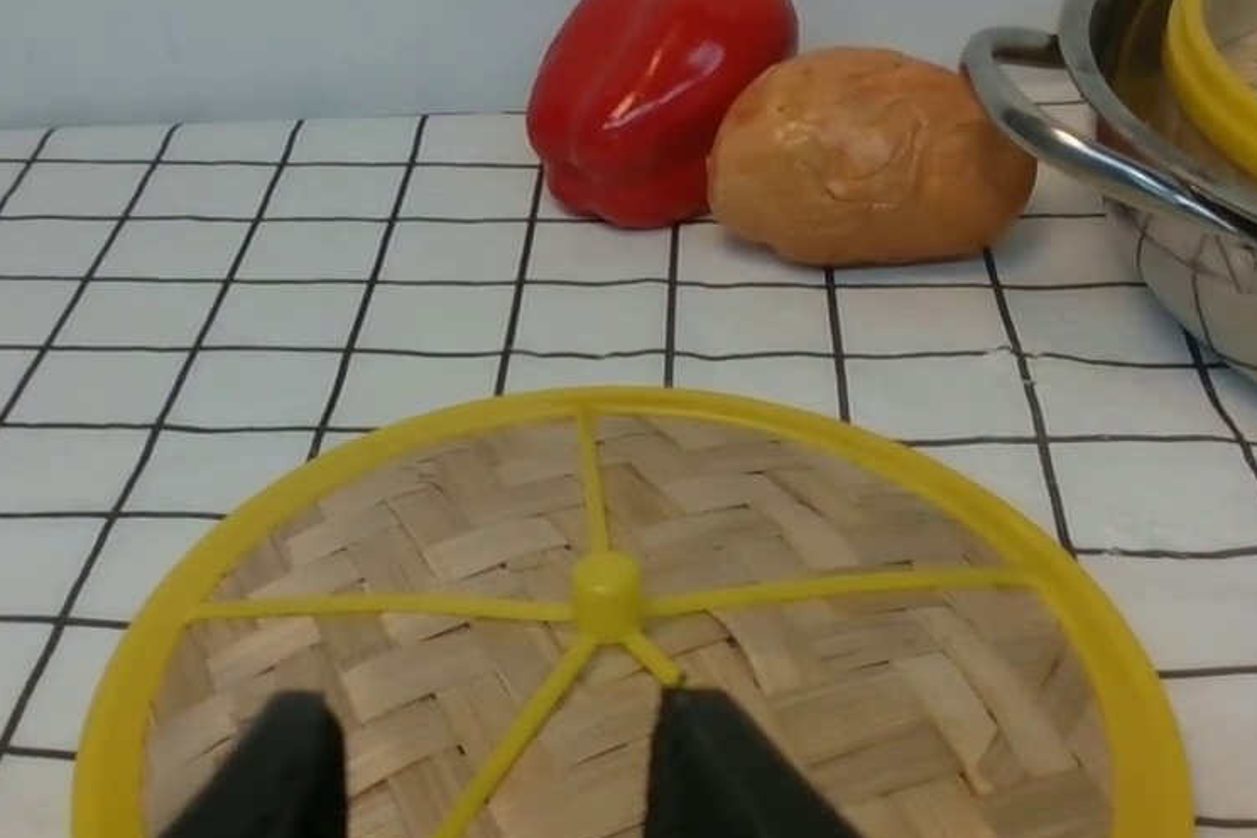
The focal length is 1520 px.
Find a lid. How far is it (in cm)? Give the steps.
Pixel: (571, 548)
Opposite edges: (94, 701), (1160, 696)
Size in pixels = √((1160 - 94)² + (701 - 696)²) = 1066 px
Physical size ≈ 21.3 cm
Distance = focal length · physical size / size in pixels = 1520 · 21.3 / 1066 = 30.4 cm
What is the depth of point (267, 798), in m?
0.095
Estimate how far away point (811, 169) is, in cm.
44.4
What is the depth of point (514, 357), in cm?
44.4
